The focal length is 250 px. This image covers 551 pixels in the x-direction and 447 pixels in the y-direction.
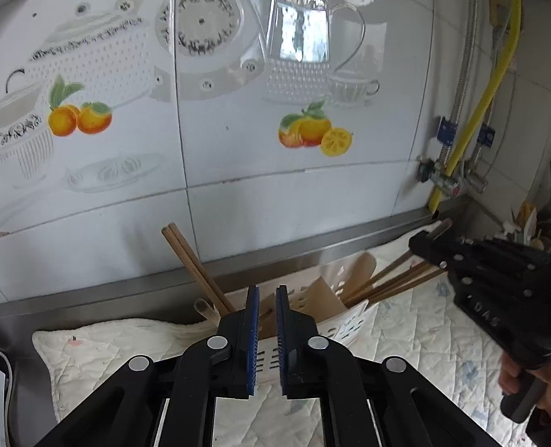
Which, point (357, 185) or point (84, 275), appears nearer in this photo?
point (84, 275)

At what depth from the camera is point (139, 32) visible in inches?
5.55

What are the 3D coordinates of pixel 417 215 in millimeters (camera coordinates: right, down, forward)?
(277, -17, 441)

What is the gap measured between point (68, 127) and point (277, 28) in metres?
0.209

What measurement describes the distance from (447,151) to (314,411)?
1.422ft

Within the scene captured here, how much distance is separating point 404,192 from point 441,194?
116 millimetres

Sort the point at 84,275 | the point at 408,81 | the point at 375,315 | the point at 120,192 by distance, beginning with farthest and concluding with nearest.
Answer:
the point at 375,315 > the point at 408,81 > the point at 84,275 > the point at 120,192

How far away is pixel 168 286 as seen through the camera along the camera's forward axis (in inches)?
11.22

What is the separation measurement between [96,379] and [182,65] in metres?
0.411

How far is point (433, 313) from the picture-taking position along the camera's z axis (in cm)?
38.3

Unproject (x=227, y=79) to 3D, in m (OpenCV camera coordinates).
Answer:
(-0.042, -0.131, 0.200)

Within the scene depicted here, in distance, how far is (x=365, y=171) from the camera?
0.336 meters

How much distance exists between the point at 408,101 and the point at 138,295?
440mm

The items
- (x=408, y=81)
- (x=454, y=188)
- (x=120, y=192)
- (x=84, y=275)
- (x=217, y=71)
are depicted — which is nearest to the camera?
(x=217, y=71)

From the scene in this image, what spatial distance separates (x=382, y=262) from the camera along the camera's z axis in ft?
1.407

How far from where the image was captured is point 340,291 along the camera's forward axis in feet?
1.071

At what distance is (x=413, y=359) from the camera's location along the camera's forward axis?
314 mm

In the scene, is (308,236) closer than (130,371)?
No

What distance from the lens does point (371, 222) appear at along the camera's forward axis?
40.8 cm

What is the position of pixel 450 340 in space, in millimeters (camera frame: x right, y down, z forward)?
(309, 203, 332)

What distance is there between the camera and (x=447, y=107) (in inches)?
12.77

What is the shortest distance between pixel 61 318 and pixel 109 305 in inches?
3.55

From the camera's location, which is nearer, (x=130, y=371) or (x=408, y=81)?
(x=130, y=371)
